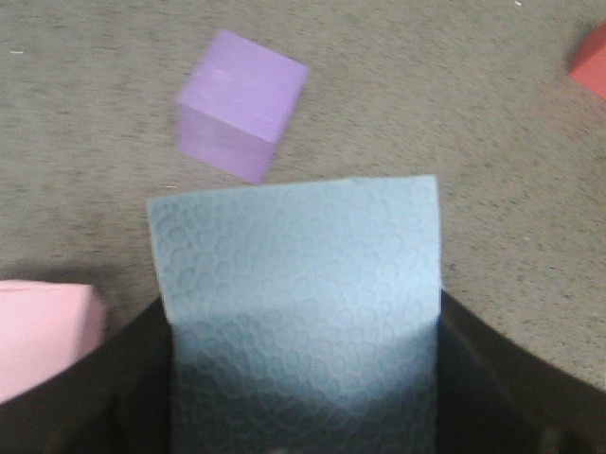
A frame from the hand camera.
Between the pink cube at (43, 330) and the purple cube at (241, 105), the lens is nearest to the pink cube.
The segment joining the purple cube at (241, 105) and the pink cube at (43, 330) has a length of 14.9 cm.
The spot at pixel (238, 291) sits 9.1 cm from the camera.
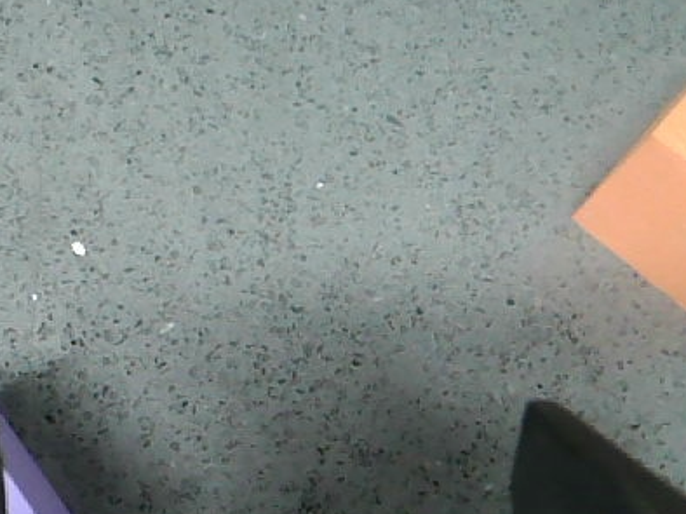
The segment joining the spot at pixel (437, 309) and the spot at pixel (282, 114) has a length of 8.6 cm.
The spot at pixel (429, 385) sits 27.6 cm from the camera.
